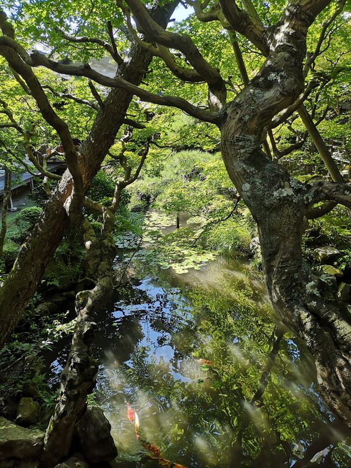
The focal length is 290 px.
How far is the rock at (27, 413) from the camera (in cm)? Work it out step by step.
Endpoints: (27, 397), (27, 426)
Real span ≈ 36.3 cm
Span in pixels = 426 − 397 = 29 px
Depth = focal length × real span / span in pixels = 290 × 36.3 / 29 = 363.0 cm
